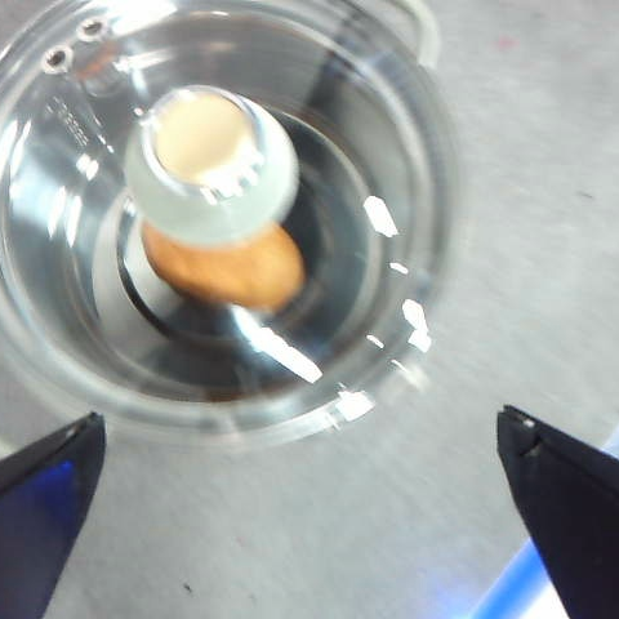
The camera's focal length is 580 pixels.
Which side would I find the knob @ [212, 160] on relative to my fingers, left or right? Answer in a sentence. To grasp the knob @ [212, 160], the jaws have to slide left.
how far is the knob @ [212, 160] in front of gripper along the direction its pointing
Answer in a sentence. In the gripper's forward direction, the gap from the tips to the knob @ [212, 160] measures 11.6 cm.
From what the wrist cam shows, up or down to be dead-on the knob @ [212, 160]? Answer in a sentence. To line up on the knob @ [212, 160], the camera view shows the gripper should go up.
